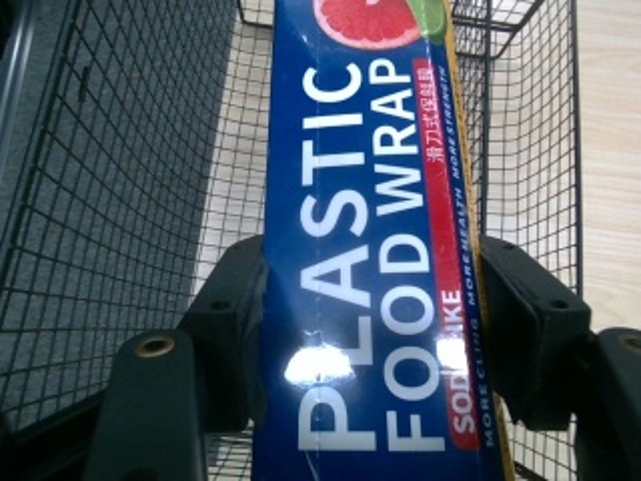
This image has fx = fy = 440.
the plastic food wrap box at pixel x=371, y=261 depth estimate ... 3 inches
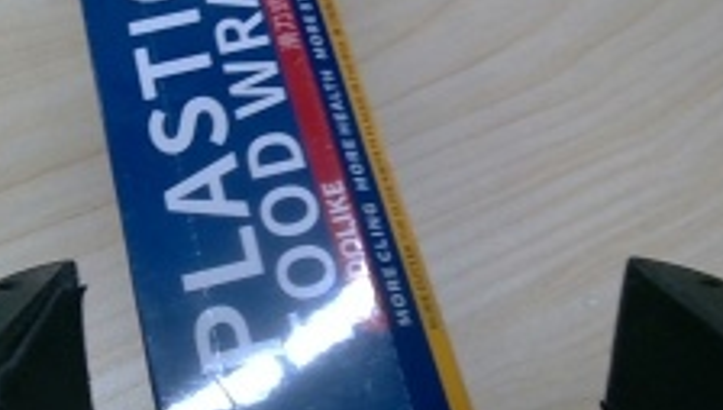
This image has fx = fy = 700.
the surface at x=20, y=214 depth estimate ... 6 inches
